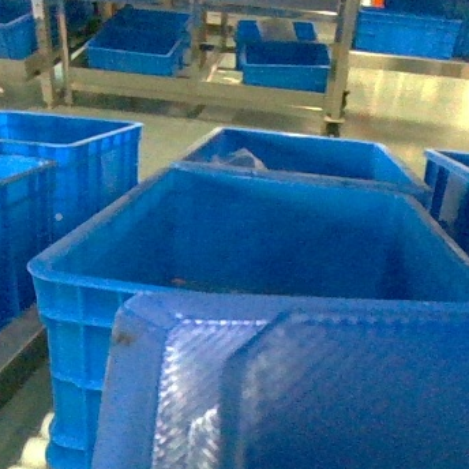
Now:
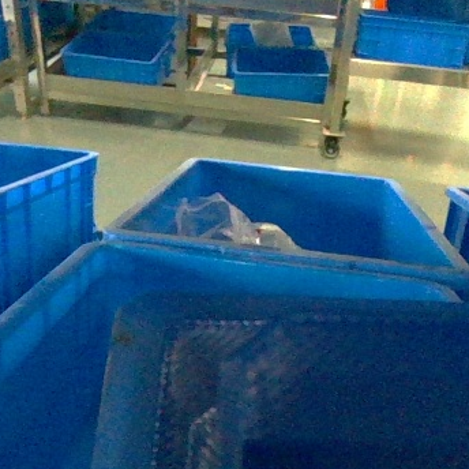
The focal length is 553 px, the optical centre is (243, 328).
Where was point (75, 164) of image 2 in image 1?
[127, 130]
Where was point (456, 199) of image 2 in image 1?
[431, 157]
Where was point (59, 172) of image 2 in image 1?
[118, 134]
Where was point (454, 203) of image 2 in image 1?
[430, 161]
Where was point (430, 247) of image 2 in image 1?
[404, 180]
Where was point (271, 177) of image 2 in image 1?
[283, 142]
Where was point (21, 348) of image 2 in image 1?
[138, 213]
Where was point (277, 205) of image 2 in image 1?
[289, 163]
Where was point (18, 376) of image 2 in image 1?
[136, 231]
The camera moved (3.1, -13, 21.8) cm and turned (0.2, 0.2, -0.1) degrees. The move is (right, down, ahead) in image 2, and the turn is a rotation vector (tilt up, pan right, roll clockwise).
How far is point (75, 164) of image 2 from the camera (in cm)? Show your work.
In image 1: (127, 130)
Lens distortion: small
With the camera's turn undone = (127, 130) rotated by (-0.2, -0.2, 0.1) degrees = (125, 132)
Disparity in x = 125 - 75 = 50 px
Pixels from centre = 125 - 243 = -118 px
Depth = (focal length · move right - pixels from centre · move ahead) / disparity = (553 · 3.1 - (-118) · 21.8) / 50 = (1714.3 - (-2572.4)) / 50 = 4286.7 / 50 = 85.7 cm
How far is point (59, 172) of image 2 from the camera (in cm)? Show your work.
In image 1: (118, 134)
Lens distortion: small
With the camera's turn undone = (118, 134) rotated by (-0.2, -0.2, 0.1) degrees = (116, 136)
Disparity in x = 116 - 59 = 57 px
Pixels from centre = 116 - 243 = -127 px
Depth = (focal length · move right - pixels from centre · move ahead) / disparity = (553 · 3.1 - (-127) · 21.8) / 57 = (1714.3 - (-2768.6)) / 57 = 4482.9 / 57 = 78.6 cm
